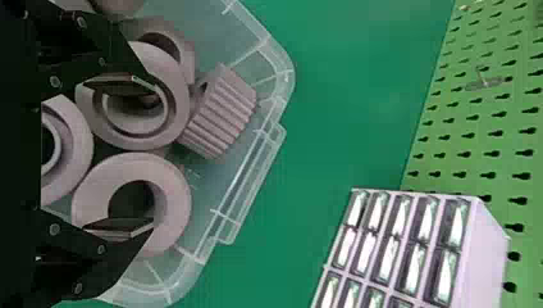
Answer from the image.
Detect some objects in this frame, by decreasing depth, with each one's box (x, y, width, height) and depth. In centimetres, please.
- metal pegboard hook: [465, 64, 38, 27], 66.1 cm
- green pegboard: [402, 0, 141, 308], 60.1 cm
- white compartment box: [311, 189, 199, 119], 43.8 cm
- gray plastic ring: [120, 17, 76, 68], 30.2 cm
- gray plastic ring: [177, 64, 79, 95], 29.1 cm
- gray plastic ring: [76, 41, 115, 110], 28.2 cm
- clear plastic bin: [99, 0, 196, 308], 26.3 cm
- gray plastic ring: [72, 153, 119, 105], 25.7 cm
- gray plastic ring: [41, 95, 52, 112], 21.5 cm

